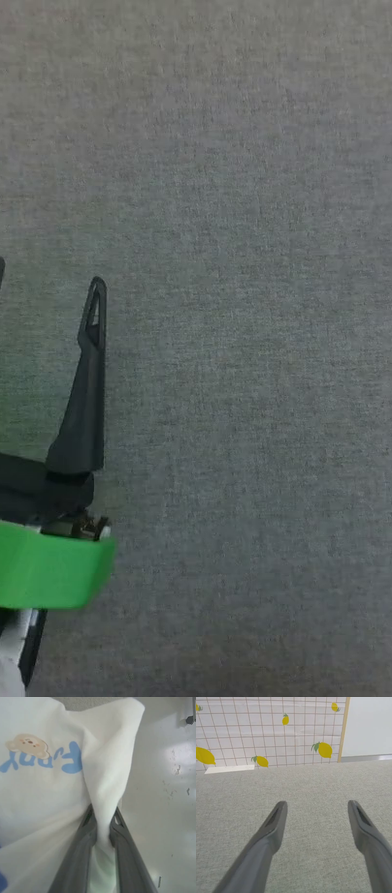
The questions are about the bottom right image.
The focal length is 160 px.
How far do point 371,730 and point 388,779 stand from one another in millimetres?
898

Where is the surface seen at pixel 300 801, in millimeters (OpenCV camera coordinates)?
(9, 9, 232)

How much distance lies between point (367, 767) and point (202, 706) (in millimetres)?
697

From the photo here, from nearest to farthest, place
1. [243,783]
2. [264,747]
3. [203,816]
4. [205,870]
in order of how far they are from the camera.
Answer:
1. [205,870]
2. [203,816]
3. [243,783]
4. [264,747]

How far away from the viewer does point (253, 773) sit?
0.312 m

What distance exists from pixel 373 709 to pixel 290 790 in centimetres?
98.8

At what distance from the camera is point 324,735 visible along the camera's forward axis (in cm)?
80.1

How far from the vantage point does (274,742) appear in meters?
0.790

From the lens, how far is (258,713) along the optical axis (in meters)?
0.704

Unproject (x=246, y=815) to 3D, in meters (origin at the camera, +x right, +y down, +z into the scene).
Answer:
(-0.062, 0.027, 0.215)

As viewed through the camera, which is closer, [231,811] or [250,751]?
[231,811]

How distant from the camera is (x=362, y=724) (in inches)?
38.32

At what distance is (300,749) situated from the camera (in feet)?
2.721

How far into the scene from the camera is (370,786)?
0.260 meters

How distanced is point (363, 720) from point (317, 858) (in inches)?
41.58

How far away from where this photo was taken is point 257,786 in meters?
0.272

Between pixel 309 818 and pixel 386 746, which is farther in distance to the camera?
pixel 386 746

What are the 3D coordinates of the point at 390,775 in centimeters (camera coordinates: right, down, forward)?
(19.3, -4.0, 29.3)

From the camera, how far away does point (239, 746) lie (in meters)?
0.782

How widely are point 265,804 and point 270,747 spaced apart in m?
0.629

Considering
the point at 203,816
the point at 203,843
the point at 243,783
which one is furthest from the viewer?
the point at 243,783

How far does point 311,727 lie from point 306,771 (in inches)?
21.16

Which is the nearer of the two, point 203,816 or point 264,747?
point 203,816
